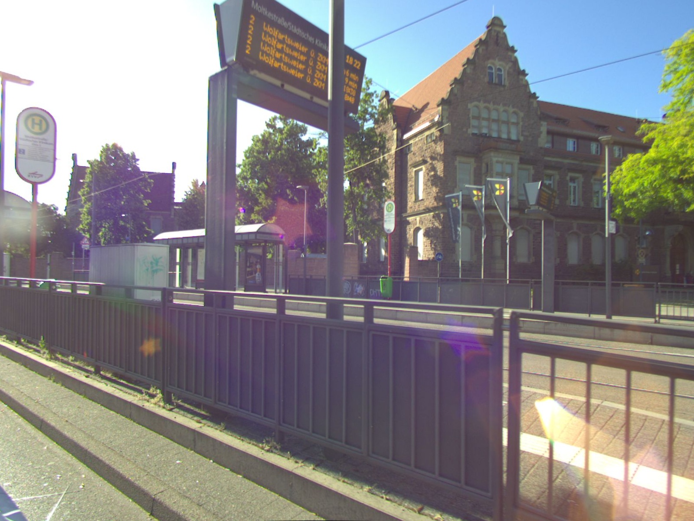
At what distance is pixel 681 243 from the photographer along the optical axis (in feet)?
145

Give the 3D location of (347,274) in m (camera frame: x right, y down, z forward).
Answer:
(0.00, 0.08, 2.67)

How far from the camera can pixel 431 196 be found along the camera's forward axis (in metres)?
33.7

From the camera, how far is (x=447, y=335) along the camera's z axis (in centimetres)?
1017

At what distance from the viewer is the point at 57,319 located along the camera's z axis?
5118 mm

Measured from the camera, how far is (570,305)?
1224 cm

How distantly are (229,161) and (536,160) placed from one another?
37035 mm

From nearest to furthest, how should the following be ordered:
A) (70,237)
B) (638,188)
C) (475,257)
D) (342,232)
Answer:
(342,232)
(638,188)
(475,257)
(70,237)

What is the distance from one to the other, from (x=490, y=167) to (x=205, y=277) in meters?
32.5

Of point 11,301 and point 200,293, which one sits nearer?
point 200,293

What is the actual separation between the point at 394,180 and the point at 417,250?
8941 millimetres

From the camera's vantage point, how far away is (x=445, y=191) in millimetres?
32459

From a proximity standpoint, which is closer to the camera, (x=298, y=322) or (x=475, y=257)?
(x=298, y=322)

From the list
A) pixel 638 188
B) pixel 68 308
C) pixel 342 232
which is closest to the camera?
pixel 342 232

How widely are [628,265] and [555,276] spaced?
1011 inches

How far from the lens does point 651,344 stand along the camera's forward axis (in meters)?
9.20

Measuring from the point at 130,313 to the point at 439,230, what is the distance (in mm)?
23725

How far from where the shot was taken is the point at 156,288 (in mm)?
4180

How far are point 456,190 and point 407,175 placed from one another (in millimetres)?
5690

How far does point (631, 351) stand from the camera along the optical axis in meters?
8.48

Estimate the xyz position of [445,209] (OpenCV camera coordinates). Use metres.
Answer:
(7.19, -3.64, 32.35)

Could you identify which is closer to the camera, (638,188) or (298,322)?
(298,322)

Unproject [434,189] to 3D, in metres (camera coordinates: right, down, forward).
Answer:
(6.64, -5.28, 33.48)
